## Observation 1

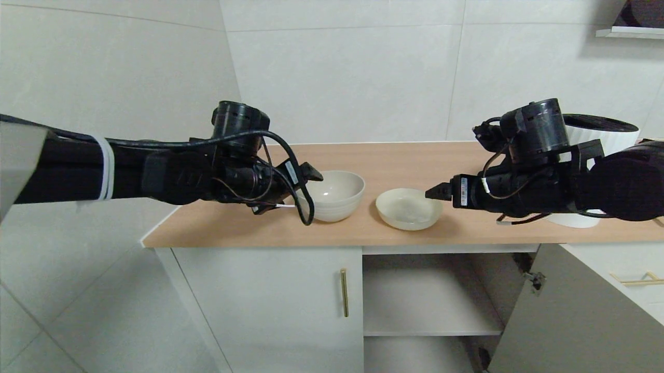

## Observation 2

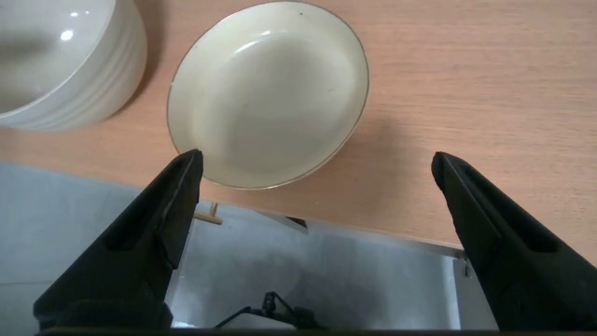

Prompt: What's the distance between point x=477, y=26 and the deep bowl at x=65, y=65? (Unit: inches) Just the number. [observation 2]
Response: 14.5

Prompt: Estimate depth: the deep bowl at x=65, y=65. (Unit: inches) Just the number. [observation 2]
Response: 11.3

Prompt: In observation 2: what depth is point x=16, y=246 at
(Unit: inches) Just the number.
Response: 20.9

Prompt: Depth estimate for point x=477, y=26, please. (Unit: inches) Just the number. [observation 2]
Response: 9.7

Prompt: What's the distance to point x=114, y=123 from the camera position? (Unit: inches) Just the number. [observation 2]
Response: 11.7

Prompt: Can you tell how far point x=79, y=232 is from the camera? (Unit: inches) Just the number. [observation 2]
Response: 24.9

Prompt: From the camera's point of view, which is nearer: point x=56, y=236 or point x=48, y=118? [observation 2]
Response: point x=48, y=118

